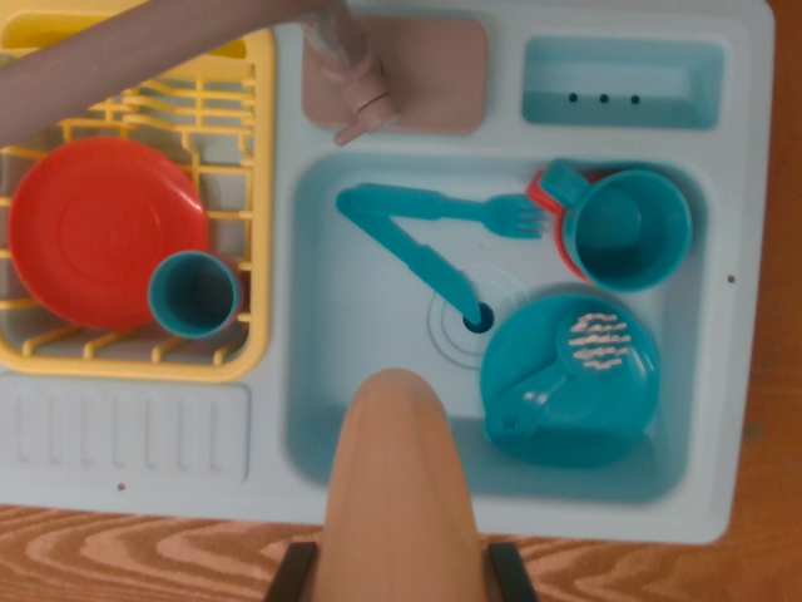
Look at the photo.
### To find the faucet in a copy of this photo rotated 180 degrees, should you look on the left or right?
right

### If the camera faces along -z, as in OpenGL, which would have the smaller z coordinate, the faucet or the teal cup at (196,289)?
the teal cup

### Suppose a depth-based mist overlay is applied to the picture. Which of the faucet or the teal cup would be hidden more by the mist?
the teal cup

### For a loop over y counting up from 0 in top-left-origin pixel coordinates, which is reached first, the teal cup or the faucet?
the faucet

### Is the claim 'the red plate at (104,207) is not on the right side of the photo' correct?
yes

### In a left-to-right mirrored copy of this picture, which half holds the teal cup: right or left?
right

